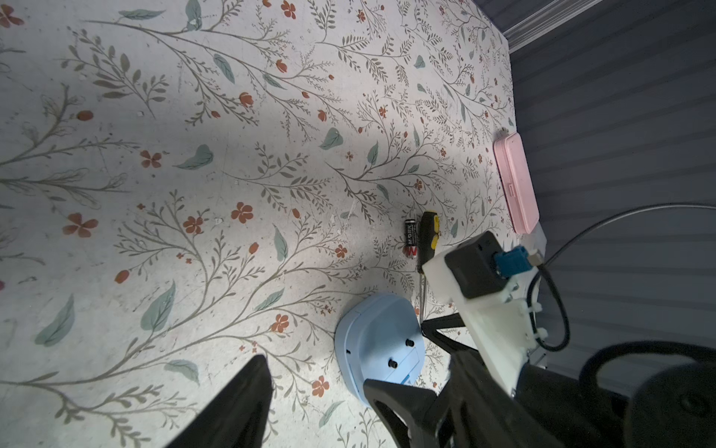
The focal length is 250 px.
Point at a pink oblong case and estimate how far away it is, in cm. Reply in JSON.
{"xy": [511, 157], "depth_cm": 50.3}
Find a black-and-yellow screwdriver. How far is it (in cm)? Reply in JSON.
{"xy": [429, 230], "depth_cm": 32.6}
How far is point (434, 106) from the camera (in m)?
0.396
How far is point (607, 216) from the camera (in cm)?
52.4
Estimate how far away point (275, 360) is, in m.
0.212
